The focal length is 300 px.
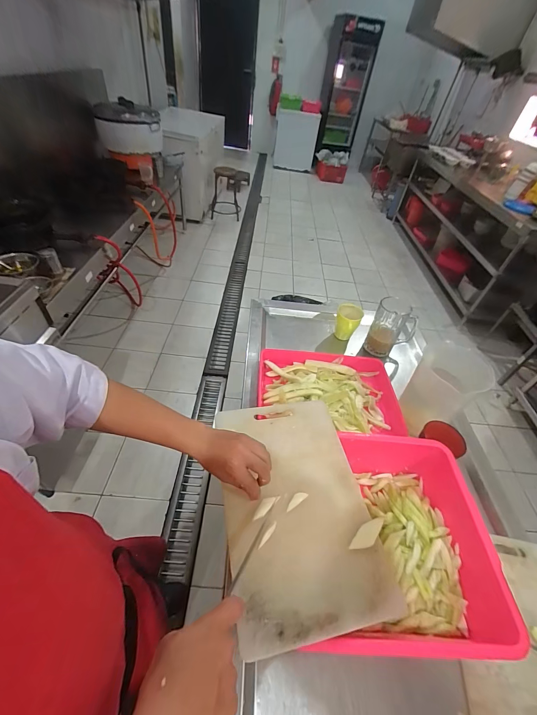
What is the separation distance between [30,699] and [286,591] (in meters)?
0.299

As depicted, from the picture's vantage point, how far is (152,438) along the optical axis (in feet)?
1.509

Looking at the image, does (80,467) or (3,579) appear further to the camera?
(80,467)

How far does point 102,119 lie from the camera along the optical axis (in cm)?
207.3

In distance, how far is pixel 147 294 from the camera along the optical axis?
240.9 centimetres

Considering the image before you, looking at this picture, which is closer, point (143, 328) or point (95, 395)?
point (95, 395)

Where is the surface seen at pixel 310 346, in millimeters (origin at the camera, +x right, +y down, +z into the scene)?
(137, -35, 983)

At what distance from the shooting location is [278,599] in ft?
1.312

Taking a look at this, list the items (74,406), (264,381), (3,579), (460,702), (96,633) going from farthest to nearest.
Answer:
(264,381), (460,702), (74,406), (96,633), (3,579)

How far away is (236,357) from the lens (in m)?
2.030

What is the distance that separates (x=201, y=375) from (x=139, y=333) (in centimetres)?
60.1

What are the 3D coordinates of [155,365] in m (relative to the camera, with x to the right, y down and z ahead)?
(-0.726, 0.053, 1.938)

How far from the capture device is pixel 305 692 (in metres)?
0.438

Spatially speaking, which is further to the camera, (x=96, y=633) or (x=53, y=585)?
(x=96, y=633)

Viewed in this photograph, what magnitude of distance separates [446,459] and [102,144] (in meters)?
2.741

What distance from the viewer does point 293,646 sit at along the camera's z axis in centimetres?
36.7

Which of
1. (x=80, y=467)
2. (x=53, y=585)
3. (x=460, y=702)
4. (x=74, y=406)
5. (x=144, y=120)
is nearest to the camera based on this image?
(x=53, y=585)

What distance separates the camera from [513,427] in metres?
1.901

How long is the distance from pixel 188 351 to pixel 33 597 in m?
1.968

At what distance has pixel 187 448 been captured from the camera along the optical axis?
0.466 metres

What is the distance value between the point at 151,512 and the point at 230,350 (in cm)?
108.3

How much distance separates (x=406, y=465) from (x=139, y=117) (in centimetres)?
265.4

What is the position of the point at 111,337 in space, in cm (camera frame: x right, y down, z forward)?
(-108.3, -13.9, 207.7)
